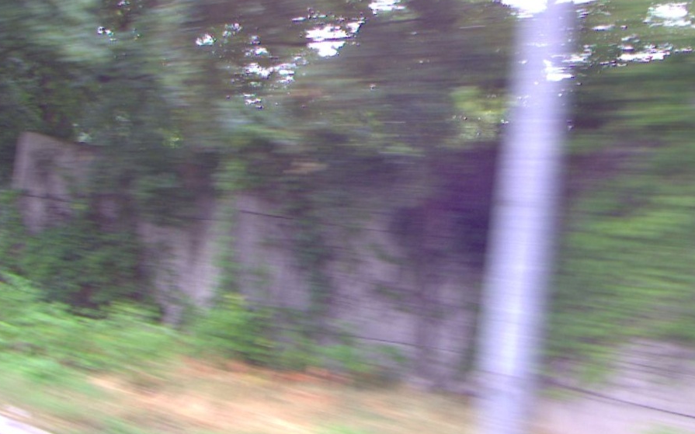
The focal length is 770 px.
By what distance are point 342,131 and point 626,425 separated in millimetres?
4502

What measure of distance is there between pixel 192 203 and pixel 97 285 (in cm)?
217

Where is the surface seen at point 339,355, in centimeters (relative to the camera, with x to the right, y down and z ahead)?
(-9, 159, 924)

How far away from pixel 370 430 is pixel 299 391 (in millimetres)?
2270

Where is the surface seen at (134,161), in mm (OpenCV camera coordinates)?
(-3184, -777, 12711)

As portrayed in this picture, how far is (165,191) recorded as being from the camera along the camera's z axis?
1278 centimetres

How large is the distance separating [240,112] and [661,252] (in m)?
8.62

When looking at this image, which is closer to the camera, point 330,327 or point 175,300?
point 330,327

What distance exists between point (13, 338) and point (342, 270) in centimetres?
414

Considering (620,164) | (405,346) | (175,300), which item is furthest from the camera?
(175,300)

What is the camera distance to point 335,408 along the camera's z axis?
7751 millimetres

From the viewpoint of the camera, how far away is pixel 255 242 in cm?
1099

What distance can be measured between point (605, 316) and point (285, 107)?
3.33m

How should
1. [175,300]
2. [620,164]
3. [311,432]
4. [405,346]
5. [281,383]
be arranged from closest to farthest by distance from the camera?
[311,432]
[620,164]
[281,383]
[405,346]
[175,300]

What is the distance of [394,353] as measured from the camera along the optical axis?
988 cm

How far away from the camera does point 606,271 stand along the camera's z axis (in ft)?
22.3

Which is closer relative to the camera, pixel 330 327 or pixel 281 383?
pixel 281 383

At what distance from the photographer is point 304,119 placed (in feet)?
22.5

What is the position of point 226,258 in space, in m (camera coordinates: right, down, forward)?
(-1.60, 0.56, 10.82)

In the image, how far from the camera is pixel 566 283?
24.3 feet

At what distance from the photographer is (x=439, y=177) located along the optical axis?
9.70 meters

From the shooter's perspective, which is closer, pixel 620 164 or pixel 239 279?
pixel 620 164

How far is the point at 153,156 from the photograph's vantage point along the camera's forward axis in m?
12.7
